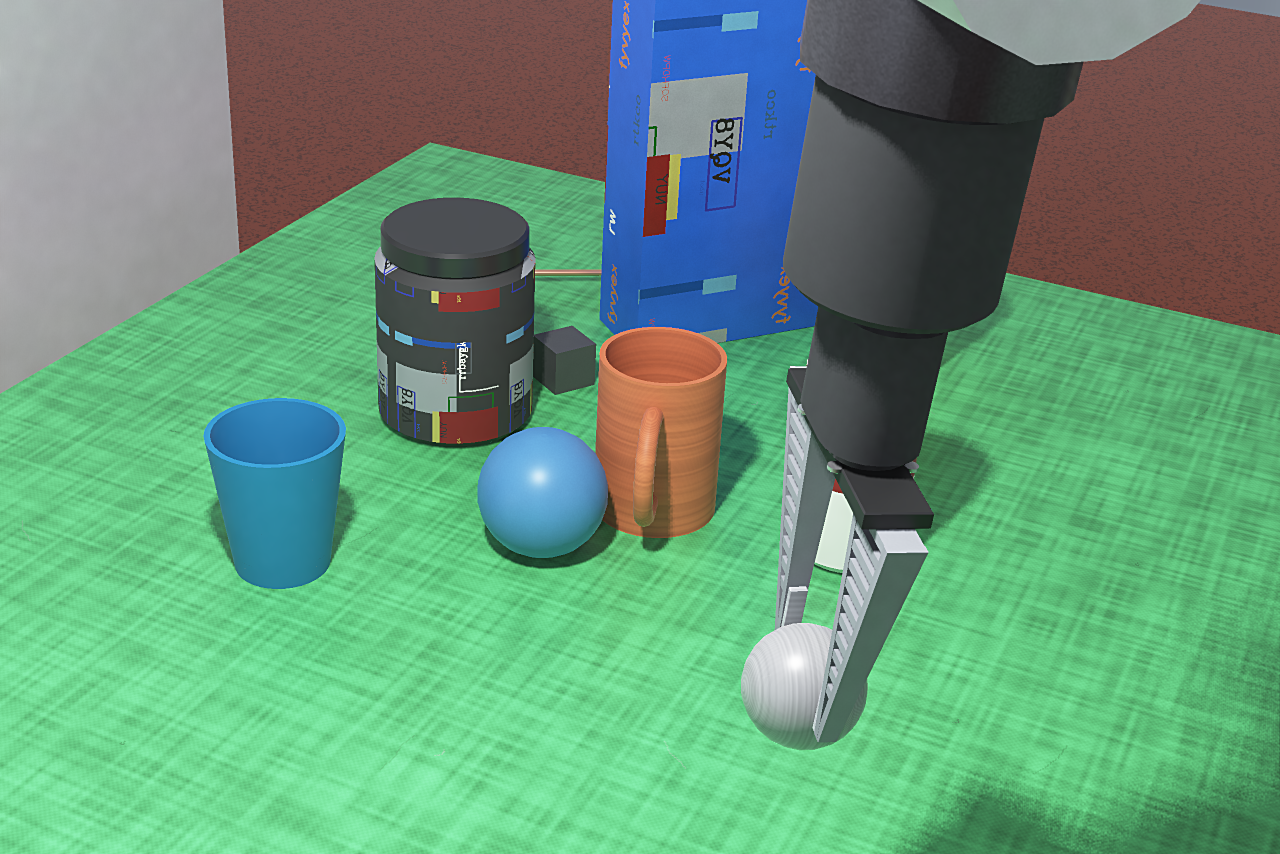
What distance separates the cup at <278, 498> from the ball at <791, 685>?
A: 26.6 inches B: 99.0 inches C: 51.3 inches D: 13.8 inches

D

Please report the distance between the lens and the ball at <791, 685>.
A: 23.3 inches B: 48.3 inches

A

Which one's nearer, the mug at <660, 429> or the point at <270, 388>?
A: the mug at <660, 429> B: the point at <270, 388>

A

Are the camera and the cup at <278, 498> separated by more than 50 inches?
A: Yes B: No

B

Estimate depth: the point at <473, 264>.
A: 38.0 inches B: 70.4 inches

A

